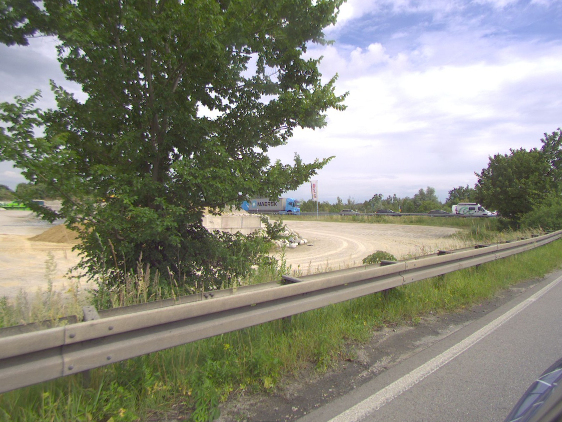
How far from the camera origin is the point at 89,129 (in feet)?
18.9

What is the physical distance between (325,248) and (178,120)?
72.1ft

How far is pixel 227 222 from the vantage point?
76.8ft

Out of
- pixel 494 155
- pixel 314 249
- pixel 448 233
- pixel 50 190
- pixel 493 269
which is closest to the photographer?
pixel 50 190

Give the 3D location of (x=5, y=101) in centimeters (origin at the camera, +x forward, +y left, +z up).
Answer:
(337, 276, 106)

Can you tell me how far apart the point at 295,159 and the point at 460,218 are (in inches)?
2428

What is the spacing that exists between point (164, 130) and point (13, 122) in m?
1.97

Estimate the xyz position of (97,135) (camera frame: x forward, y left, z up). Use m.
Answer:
(5.97, 3.21, 1.26)

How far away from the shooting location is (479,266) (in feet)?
25.9

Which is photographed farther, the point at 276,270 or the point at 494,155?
the point at 494,155

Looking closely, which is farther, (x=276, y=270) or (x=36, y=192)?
(x=276, y=270)

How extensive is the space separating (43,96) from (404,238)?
114ft

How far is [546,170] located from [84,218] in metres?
39.9

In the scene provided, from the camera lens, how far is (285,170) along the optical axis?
6465 mm

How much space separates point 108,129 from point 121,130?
1.54 feet

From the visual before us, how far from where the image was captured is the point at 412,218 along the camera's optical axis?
6444 cm

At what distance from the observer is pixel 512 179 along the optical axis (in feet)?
119

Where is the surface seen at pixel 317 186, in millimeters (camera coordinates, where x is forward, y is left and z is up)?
(69710, -7140, 4769)

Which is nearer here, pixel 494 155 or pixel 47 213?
pixel 47 213

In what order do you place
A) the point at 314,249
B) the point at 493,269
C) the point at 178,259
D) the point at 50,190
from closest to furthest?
the point at 50,190 → the point at 178,259 → the point at 493,269 → the point at 314,249

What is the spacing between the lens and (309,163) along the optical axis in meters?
6.89

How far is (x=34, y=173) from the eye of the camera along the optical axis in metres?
3.52

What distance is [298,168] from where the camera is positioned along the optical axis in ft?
20.6
